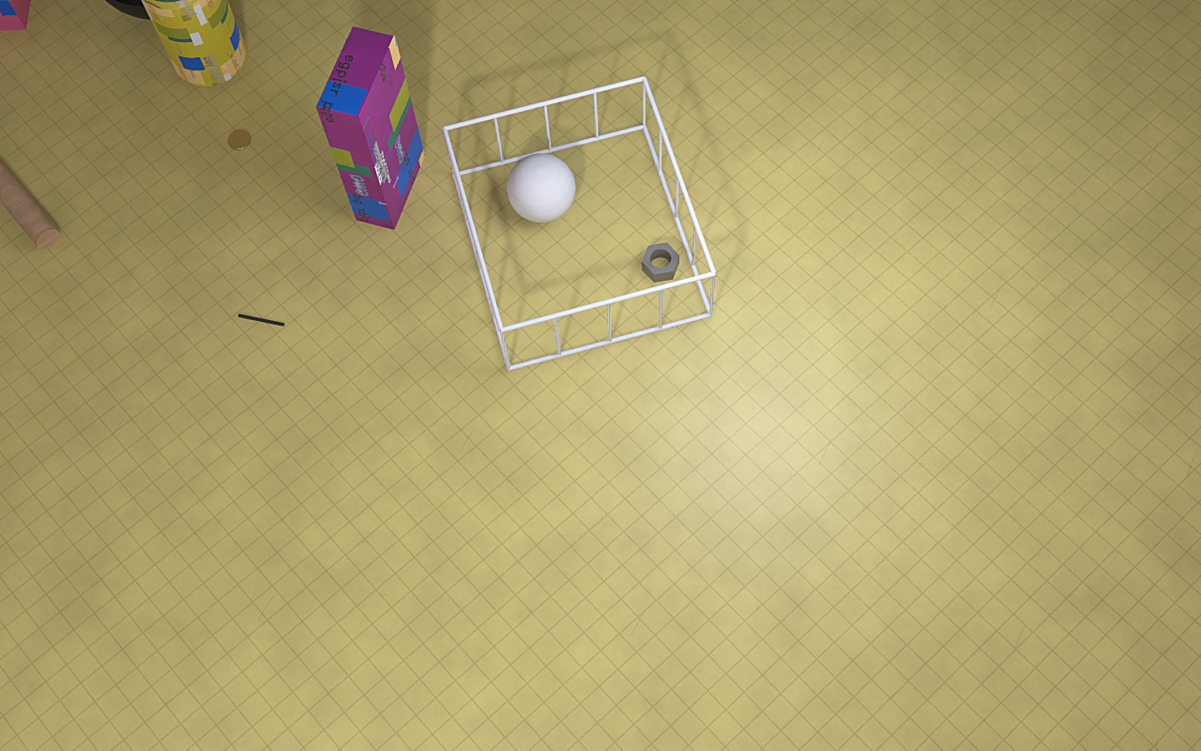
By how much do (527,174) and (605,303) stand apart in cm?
16.9

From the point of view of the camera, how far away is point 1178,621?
1.261 metres

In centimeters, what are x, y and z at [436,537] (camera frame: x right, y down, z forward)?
(-14.7, 14.5, 131.2)

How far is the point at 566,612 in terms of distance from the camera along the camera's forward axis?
128.0 cm

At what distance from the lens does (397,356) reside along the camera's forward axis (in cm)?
138.7

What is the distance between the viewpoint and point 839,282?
4.613 ft

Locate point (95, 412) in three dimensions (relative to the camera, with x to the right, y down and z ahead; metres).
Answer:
(-0.474, 0.035, 1.372)

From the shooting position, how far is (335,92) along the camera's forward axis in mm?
1277

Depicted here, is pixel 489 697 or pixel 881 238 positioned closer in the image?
pixel 489 697

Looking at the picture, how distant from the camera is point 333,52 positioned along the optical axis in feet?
5.036

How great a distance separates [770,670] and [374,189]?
22.51 inches

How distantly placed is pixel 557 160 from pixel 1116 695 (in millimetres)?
694

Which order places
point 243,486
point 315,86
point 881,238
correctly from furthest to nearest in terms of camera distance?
point 315,86, point 881,238, point 243,486

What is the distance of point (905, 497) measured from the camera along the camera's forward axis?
1315mm

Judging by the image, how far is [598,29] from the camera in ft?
5.042

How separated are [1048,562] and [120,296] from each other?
90.4cm
